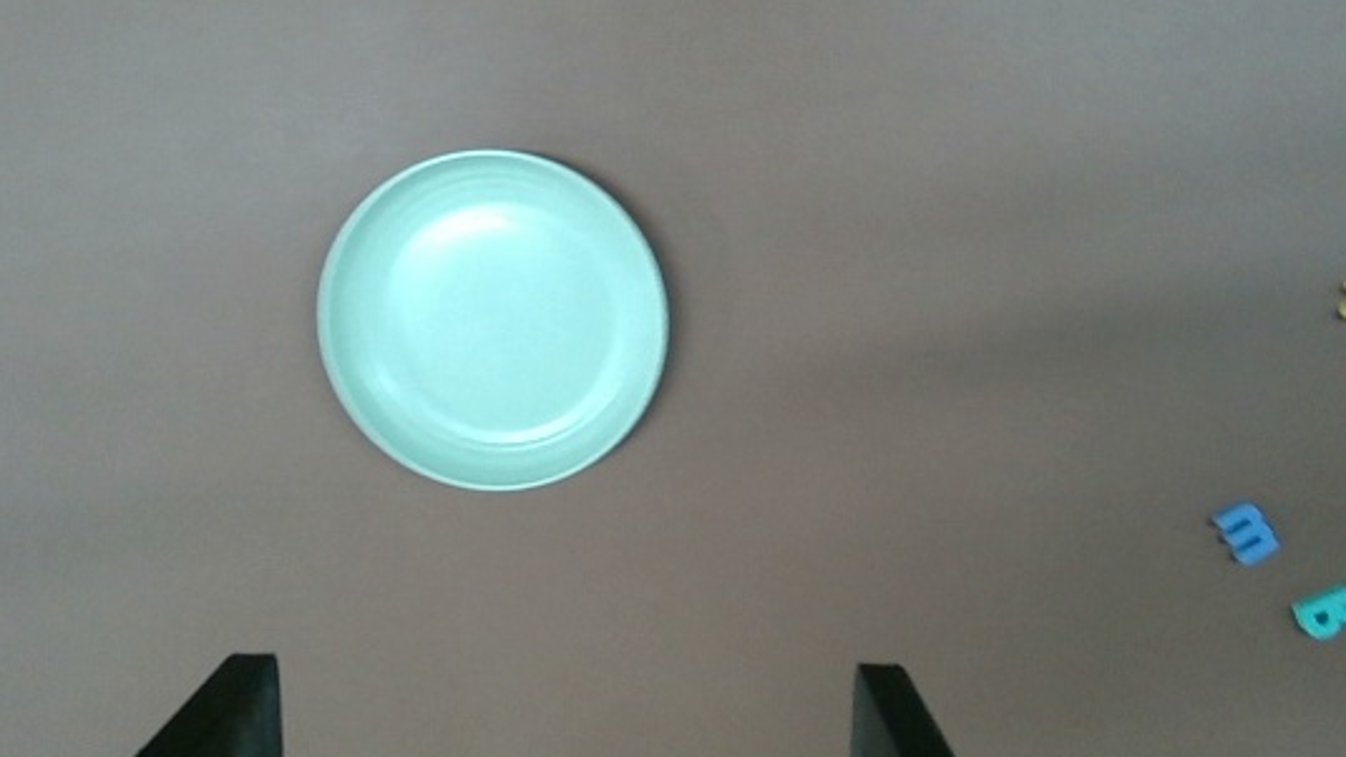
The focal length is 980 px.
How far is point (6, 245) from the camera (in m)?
0.584
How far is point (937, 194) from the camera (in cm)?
56.2
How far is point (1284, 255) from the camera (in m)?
0.563
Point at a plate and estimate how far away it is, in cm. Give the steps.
Position in the image: (489, 282)
Opposite edges: (318, 320), (667, 320)
Size in the image = 667 - 318 = 349 px
True size ≈ 20.2 cm
Distance from the camera = focal length × true size / size in the image = 980 × 20.2 / 349 = 56.7 cm
